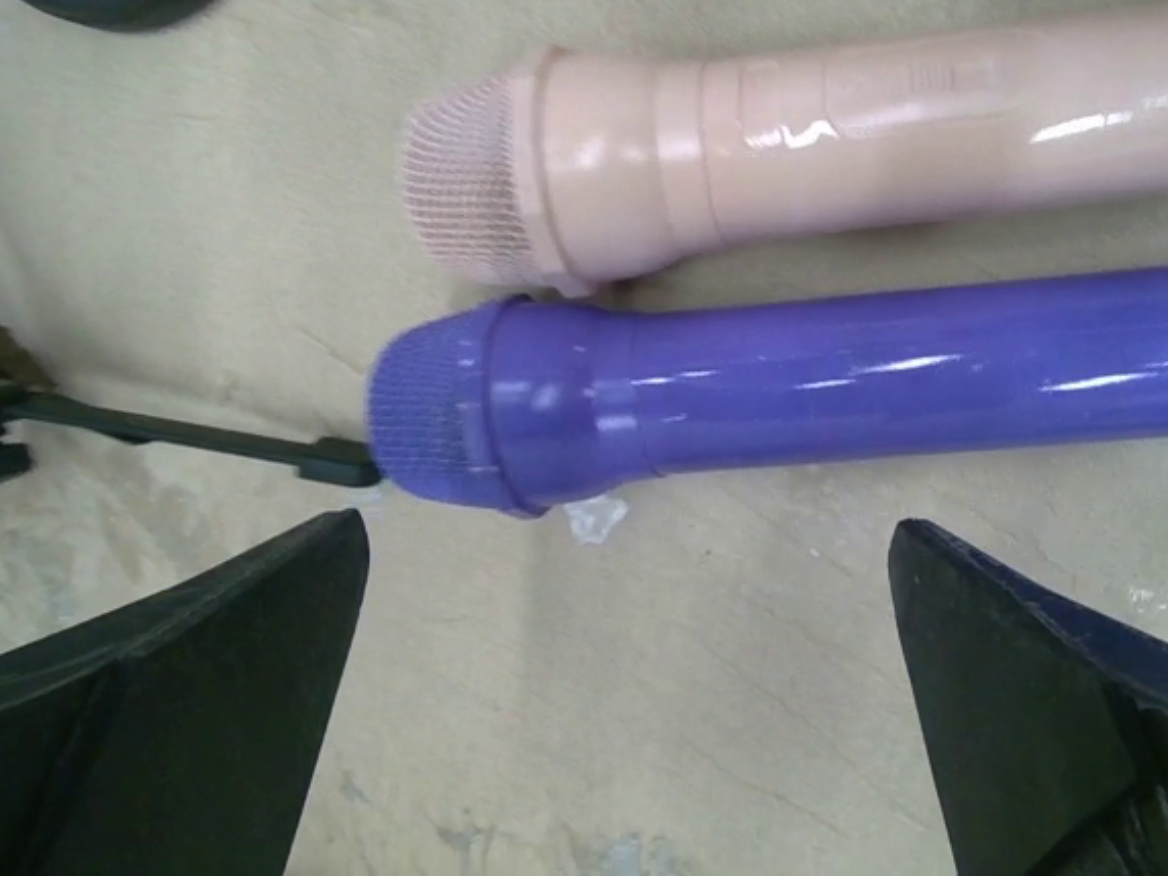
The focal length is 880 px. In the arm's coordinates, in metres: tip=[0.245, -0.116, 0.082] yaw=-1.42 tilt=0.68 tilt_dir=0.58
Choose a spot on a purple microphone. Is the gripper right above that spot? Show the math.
Purple microphone: pixel (548, 401)
Going straight down, the gripper lands at: (688, 472)
Gap right in the image ≈ -0.026 m
Gap up in the image ≈ 0.016 m
Image right, in the arm's axes = (cos(yaw), sin(yaw)) = (cos(-1.42), sin(-1.42)) = (0.150, -0.989)
Image up, in the arm's axes = (-sin(yaw), cos(yaw)) = (0.989, 0.150)
Move = gap right × image right + gap up × image up = -0.026 × (0.150, -0.989) + 0.016 × (0.989, 0.150) = (0.012, 0.028) m
New position = tip + move = (0.245, -0.116) + (0.012, 0.028) = (0.257, -0.088) m
Length of the move = √(0.012² + 0.028²) = 0.030 m
Lined up (within 0.02 m)? 0.030 ≥ 0.02, so no
